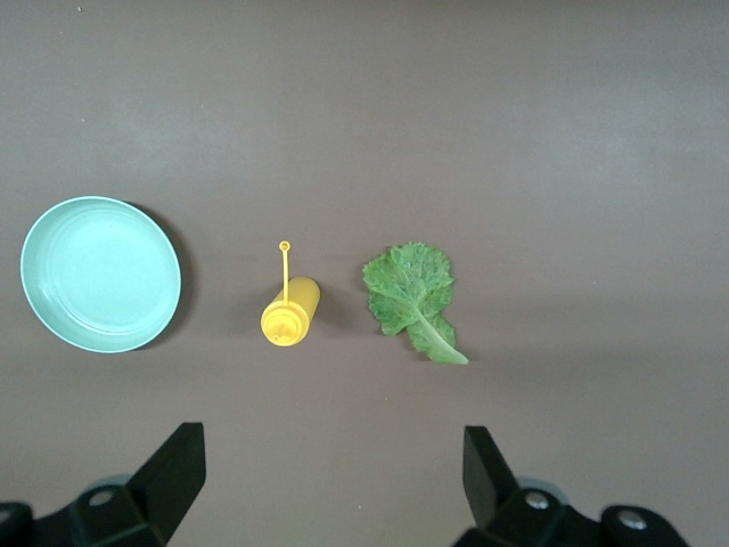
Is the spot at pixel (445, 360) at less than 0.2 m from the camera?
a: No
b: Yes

a

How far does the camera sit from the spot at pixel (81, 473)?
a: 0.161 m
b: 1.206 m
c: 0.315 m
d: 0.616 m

d

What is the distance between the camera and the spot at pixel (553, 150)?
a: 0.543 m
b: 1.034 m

a

